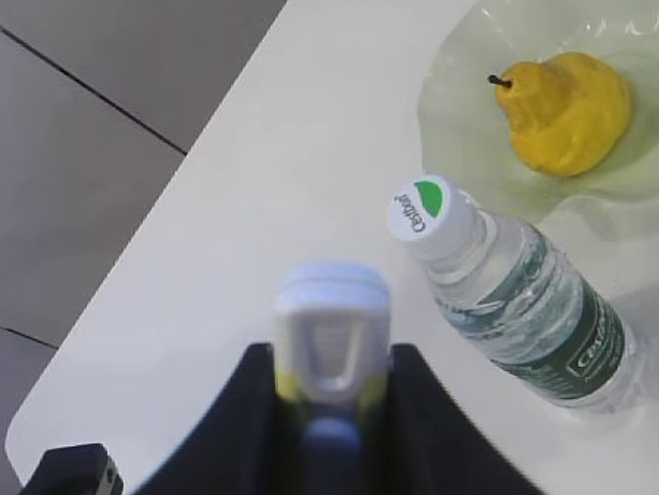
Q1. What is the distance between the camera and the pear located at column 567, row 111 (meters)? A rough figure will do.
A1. 0.41 m

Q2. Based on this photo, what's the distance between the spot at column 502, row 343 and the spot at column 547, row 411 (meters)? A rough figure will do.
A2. 0.11 m

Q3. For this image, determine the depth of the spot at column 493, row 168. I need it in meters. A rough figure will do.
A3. 0.47 m

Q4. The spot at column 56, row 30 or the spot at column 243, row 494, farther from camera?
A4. the spot at column 56, row 30

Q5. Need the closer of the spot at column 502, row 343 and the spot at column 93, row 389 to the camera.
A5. the spot at column 502, row 343

